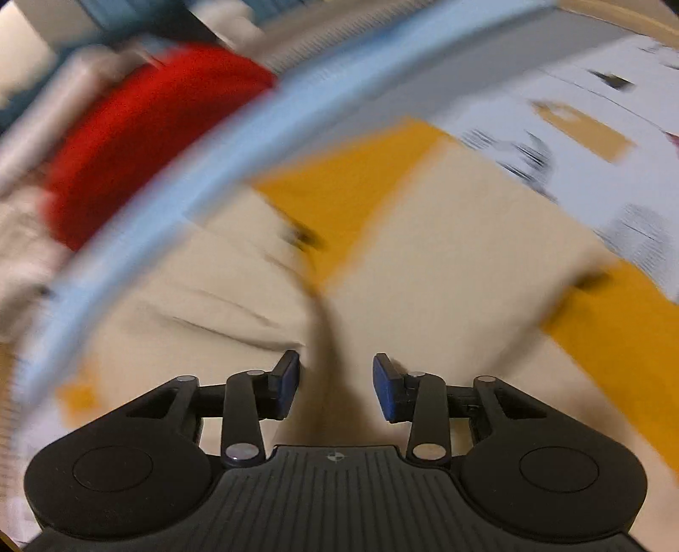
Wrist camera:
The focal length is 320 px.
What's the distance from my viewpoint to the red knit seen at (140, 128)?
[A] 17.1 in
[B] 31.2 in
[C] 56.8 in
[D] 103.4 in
[A]
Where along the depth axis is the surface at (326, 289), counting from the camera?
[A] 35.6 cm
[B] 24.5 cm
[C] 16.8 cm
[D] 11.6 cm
[B]
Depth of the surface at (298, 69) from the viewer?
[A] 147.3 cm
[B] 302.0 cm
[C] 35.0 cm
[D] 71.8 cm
[D]
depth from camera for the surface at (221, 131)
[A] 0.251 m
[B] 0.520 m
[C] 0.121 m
[B]
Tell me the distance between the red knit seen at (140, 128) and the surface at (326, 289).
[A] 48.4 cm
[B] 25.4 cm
[A]
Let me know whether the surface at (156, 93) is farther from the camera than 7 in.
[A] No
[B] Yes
[B]
